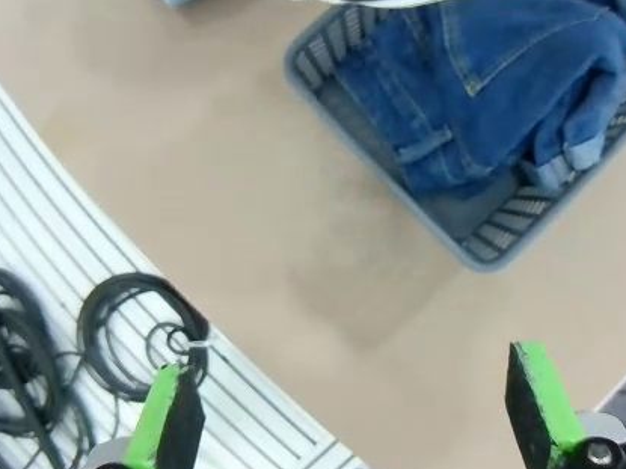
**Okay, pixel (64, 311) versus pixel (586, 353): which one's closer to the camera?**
Should be pixel (586, 353).

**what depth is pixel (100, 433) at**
Close to 70.3 cm.

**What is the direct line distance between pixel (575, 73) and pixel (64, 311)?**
I get 67.0 cm.

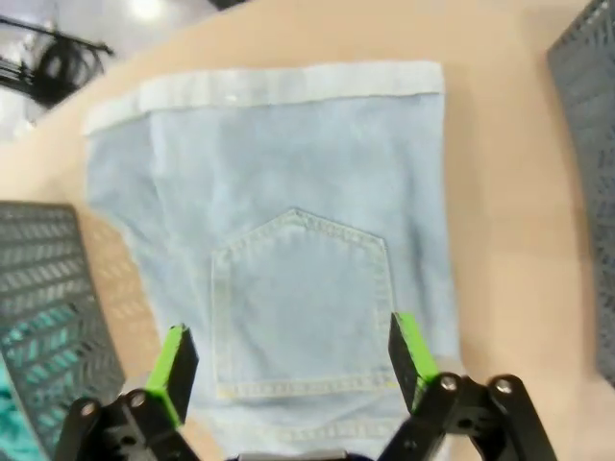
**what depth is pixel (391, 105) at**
Close to 20.2 cm.

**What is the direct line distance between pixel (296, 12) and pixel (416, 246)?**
I get 19.3 cm.

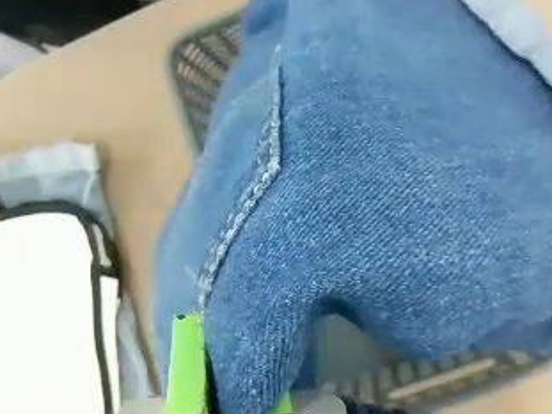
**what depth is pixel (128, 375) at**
Close to 54.4 cm.

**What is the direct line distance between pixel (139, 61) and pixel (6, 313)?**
I get 25.9 cm.

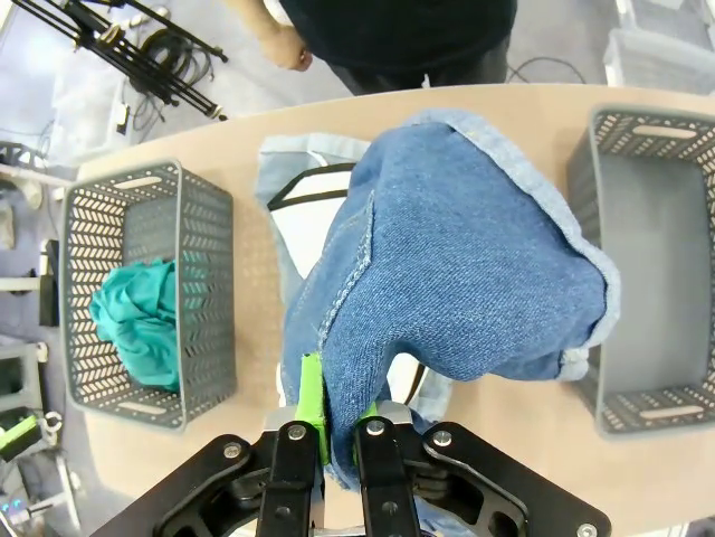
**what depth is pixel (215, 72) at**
Close to 153.3 cm.

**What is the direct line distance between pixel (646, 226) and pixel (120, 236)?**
I get 72.7 cm.

